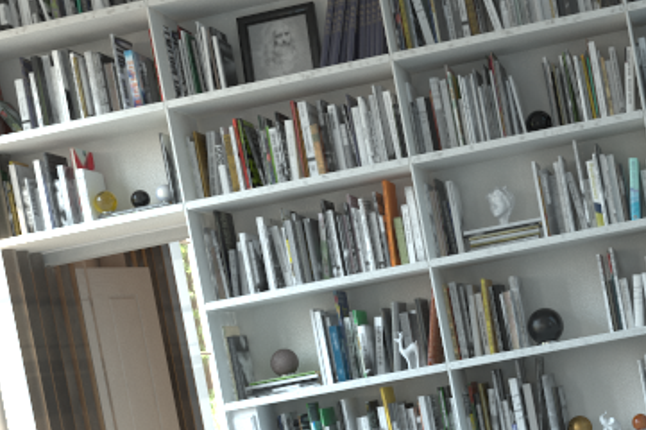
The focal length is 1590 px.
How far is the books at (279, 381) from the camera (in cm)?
591.3
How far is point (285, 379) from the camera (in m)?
5.913
